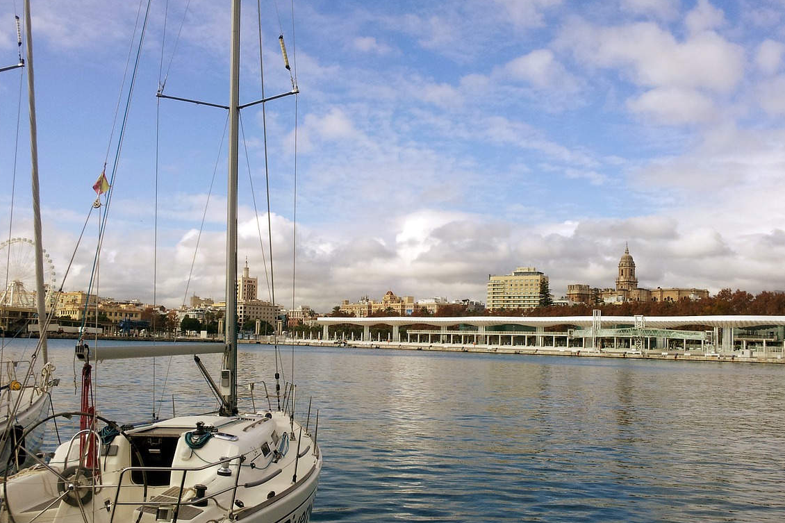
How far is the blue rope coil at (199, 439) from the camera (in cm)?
810.2
